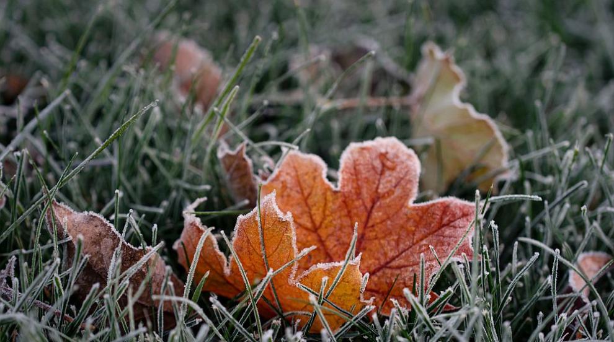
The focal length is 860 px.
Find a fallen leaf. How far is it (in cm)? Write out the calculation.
Pixel: (374, 214)
Edges: (273, 173), (471, 256)
Apparent span = √((471 - 273)² + (256 - 173)²) = 215 px
True span ≈ 7.0 cm
Distance from the camera = focal length × true span / apparent span = 860 × 7.0 / 215 = 28.0 cm
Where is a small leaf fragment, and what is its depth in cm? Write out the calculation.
Pixel: (103, 255)
Edges: (49, 210), (173, 313)
Apparent span = √((173 - 49)² + (313 - 210)²) = 161 px
True span ≈ 5.0 cm
Distance from the camera = focal length × true span / apparent span = 860 × 5.0 / 161 = 26.7 cm
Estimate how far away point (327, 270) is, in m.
0.257
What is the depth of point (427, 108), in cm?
36.7
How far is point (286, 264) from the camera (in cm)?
25.7
